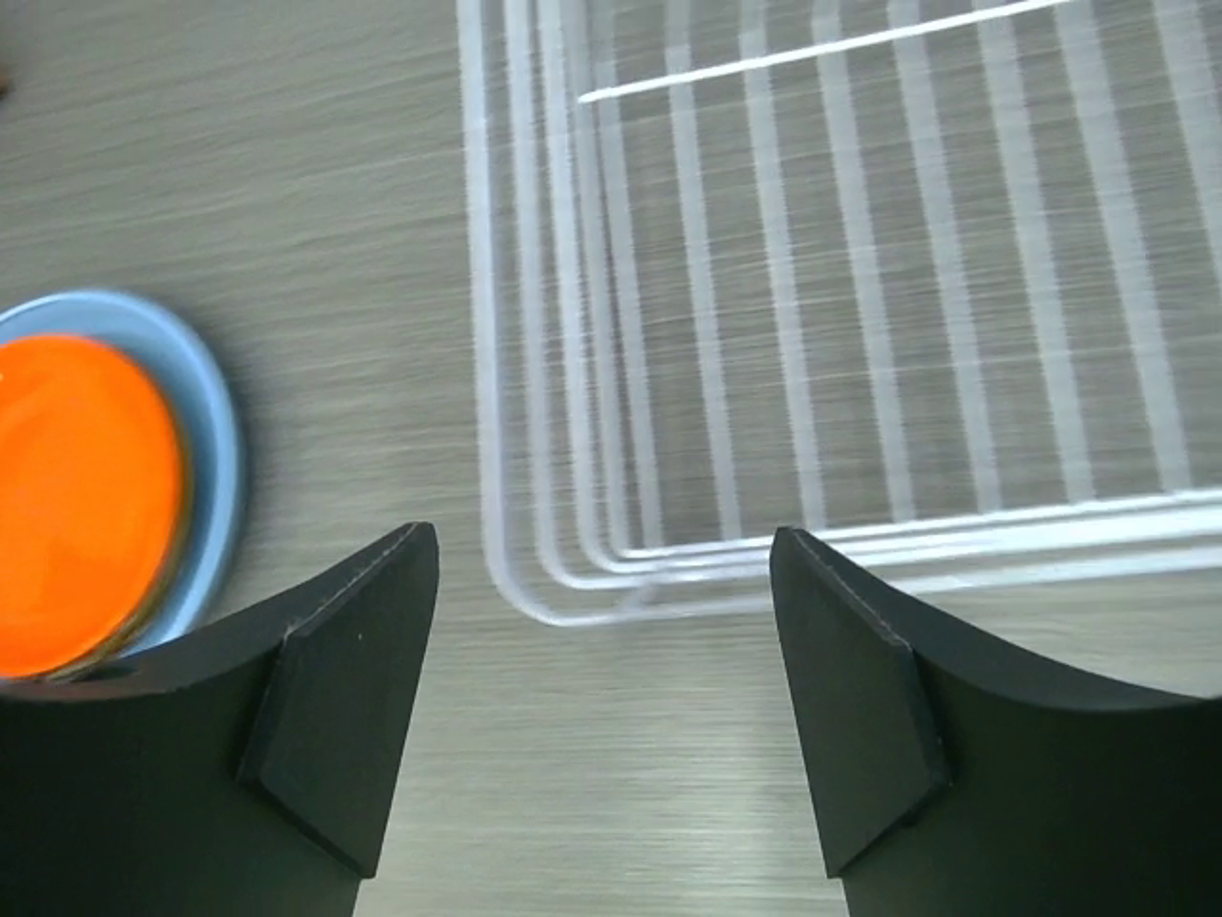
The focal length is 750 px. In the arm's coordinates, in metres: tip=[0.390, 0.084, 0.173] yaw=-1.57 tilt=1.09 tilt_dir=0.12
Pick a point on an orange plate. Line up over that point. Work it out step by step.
Orange plate: pixel (90, 453)
Going straight down, the gripper lands at: (696, 580)
Gap right in the picture: about -0.274 m
Gap up in the picture: about 0.057 m
Picture right, in the arm's axes = (cos(yaw), sin(yaw)) = (cos(-1.57), sin(-1.57)) = (0.001, -1.000)
Picture up, in the arm's axes = (-sin(yaw), cos(yaw)) = (1.000, 0.001)
Move = gap right * picture right + gap up * picture up = -0.274 * (0.001, -1.000) + 0.057 * (1.000, 0.001) = (0.057, 0.274) m
Goal = tip + move = (0.390, 0.084) + (0.057, 0.274) = (0.447, 0.358) m
Distance to move = sqrt(0.057^2 + 0.274^2) = 0.280 m
Already lined up (within 0.02 m)? 0.280 >= 0.02, so no
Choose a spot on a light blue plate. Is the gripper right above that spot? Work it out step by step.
Light blue plate: pixel (128, 323)
Going straight down, the gripper lands at: (696, 580)
Gap right in the picture: about -0.262 m
Gap up in the picture: about 0.119 m
Picture right, in the arm's axes = (cos(yaw), sin(yaw)) = (cos(-1.57), sin(-1.57)) = (0.001, -1.000)
Picture up, in the arm's axes = (-sin(yaw), cos(yaw)) = (1.000, 0.001)
Move = gap right * picture right + gap up * picture up = -0.262 * (0.001, -1.000) + 0.119 * (1.000, 0.001) = (0.119, 0.262) m
Goal = tip + move = (0.390, 0.084) + (0.119, 0.262) = (0.509, 0.346) m
Distance to move = sqrt(0.119^2 + 0.262^2) = 0.288 m
Lined up (within 0.02 m)? 0.288 >= 0.02, so no
